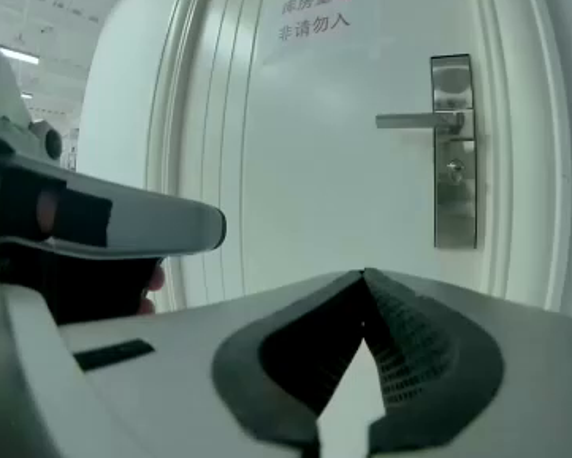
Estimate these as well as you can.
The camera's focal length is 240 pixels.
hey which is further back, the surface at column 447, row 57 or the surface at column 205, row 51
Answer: The surface at column 205, row 51.
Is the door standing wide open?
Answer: No, the door is shut.
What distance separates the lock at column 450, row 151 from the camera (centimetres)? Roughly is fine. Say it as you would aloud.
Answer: Twenty-nine centimetres.
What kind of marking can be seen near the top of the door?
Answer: There are reddish Chinese characters near the top of the door.
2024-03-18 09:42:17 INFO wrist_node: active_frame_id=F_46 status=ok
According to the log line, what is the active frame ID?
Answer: F_46
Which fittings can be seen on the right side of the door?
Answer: A lever handle, a metal plate and a keyhole
